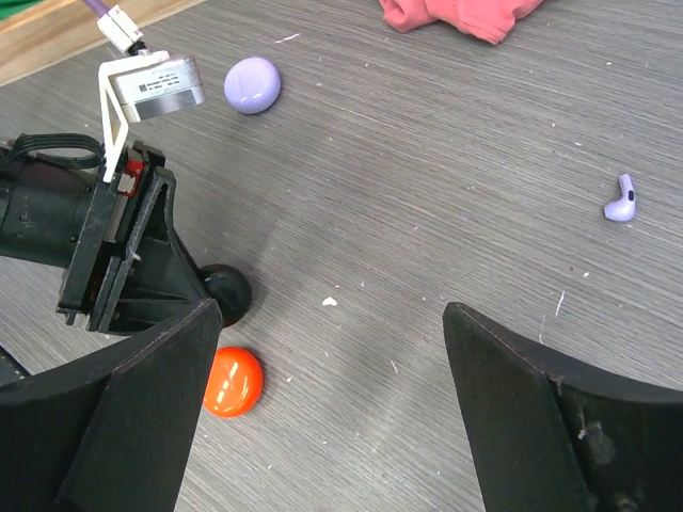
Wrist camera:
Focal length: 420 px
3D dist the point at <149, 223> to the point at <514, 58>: 28.1 cm
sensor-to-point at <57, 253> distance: 21.8 cm
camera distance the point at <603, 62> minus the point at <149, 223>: 6.0 cm
